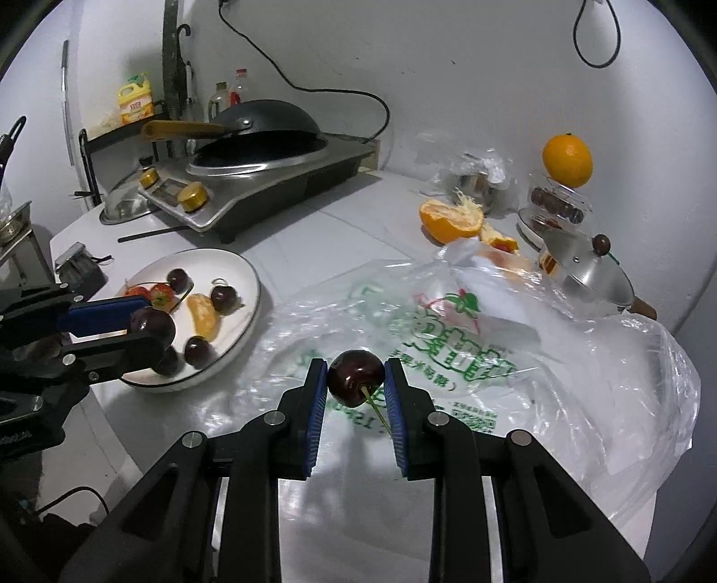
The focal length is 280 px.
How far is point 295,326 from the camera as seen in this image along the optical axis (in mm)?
228

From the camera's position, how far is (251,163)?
361 mm

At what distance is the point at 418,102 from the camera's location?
0.491m

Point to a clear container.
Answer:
(559, 203)

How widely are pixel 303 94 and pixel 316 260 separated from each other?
559 mm

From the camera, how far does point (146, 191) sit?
375 millimetres

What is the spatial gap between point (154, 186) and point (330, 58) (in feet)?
1.676

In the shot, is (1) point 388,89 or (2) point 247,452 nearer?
(2) point 247,452

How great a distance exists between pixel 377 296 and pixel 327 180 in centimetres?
32.8

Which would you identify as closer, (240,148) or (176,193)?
(176,193)

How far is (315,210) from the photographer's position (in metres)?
0.443

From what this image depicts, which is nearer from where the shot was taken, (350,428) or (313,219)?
(350,428)

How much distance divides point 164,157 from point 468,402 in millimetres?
1330

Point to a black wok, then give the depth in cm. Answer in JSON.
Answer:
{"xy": [278, 116], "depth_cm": 45.1}

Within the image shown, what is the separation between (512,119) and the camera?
0.413 metres

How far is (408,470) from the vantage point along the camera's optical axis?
6.4 cm

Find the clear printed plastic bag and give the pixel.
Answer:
(448, 323)

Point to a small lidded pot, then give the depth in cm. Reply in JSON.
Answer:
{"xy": [592, 269], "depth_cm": 25.2}

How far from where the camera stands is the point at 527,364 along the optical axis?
20.4 cm

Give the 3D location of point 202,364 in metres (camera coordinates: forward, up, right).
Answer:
(0.199, -0.059, -0.127)

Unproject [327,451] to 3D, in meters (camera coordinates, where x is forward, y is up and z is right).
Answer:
(0.175, -0.114, -0.020)
